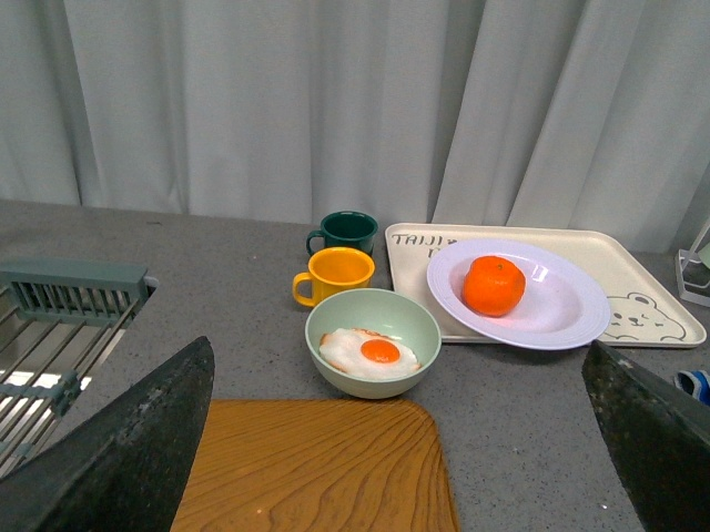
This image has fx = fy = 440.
### If the camera can't move and both are equally far away, which of the pale green bowl at (388,313) or the orange at (494,283) would need a more wide-angle setting to fill the picture?
the pale green bowl

### If you swept your gaze across the photo from one side edge to the other, which edge, right or left, should you start from to reach the orange at (494,283) as late as possible?
left

